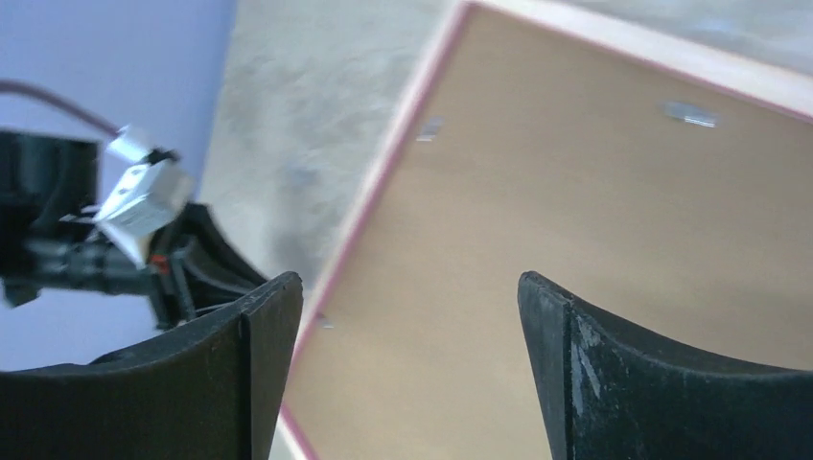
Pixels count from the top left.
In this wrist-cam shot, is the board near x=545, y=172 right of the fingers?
yes
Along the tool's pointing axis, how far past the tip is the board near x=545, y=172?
About 4.8in along the axis.
